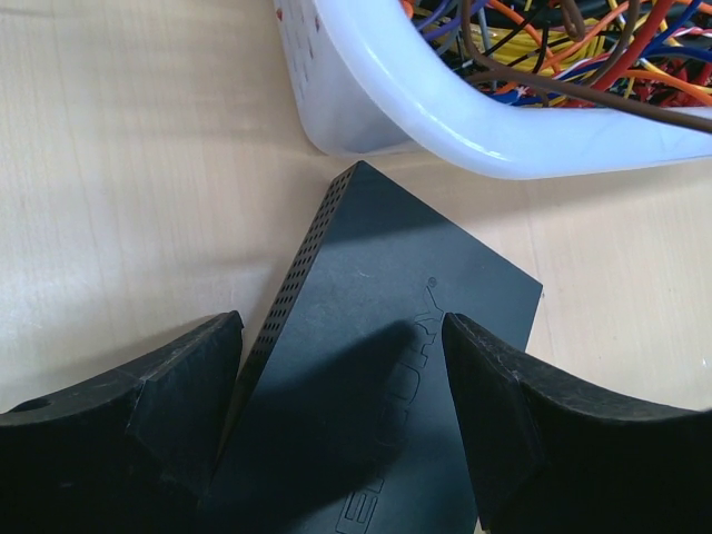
How much further from the lens than the spot at pixel column 350, row 127 is the spot at pixel column 495, row 248?
(1) 9 centimeters (2) 6 centimeters
Answer: 1
From where this photo was taken, how far away is the spot at pixel column 531, row 377?
(1) 9 centimeters (2) 51 centimeters (3) 16 centimeters (4) 28 centimeters
Answer: 1
Along the viewing direction, how far away is the spot at pixel column 542, row 185?
(1) 23 centimeters (2) 13 centimeters
Answer: 1
Measured from the camera, is the spot at pixel column 632, row 63 farther than the spot at pixel column 141, row 264?
(1) No (2) Yes
Answer: 1
